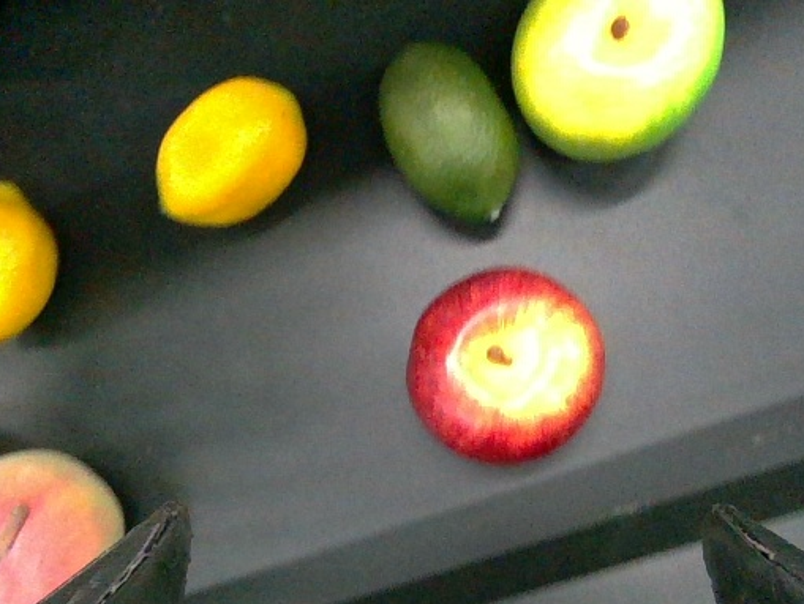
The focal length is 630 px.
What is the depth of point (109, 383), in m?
0.356
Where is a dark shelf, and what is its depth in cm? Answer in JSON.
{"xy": [280, 413], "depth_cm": 33.6}
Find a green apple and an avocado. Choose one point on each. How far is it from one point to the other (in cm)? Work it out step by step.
Green apple: at (616, 71), depth: about 25.3 cm
Avocado: at (449, 130), depth: about 27.3 cm
Difference in the image plane: about 6.8 cm
Depth difference = 27.3 - 25.3 = 2.0 cm
Straight-line distance = sqrt(difference in the image plane^2 + depth difference^2) = sqrt(6.8^2 + 2.0^2) = 7.1 cm
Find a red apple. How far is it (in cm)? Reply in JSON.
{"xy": [506, 364], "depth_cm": 25.2}
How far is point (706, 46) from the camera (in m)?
0.245
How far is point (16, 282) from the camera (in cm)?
32.4
